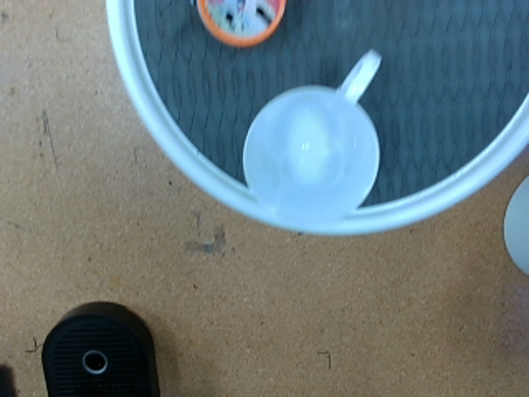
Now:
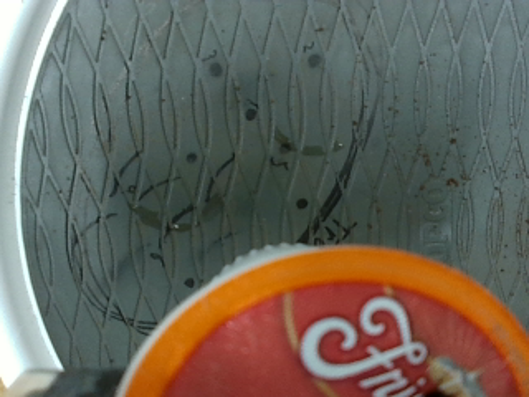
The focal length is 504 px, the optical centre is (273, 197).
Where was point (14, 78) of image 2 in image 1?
out of view
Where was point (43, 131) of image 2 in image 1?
out of view
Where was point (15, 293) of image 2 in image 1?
[131, 45]
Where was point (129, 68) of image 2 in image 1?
out of view
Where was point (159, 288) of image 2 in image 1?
[201, 44]
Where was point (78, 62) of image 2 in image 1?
out of view
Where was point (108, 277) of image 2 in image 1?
[176, 38]
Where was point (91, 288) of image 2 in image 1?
[168, 45]
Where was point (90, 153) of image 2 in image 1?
out of view
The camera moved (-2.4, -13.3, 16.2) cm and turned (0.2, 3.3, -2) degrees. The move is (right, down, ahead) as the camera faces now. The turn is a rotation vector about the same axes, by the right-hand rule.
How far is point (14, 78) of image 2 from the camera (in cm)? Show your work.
Same point in image 1: out of view, so can't triangulate
Depth: about 14.9 cm
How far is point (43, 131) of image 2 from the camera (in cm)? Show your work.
Same point in image 1: out of view, so can't triangulate
Depth: about 15.8 cm
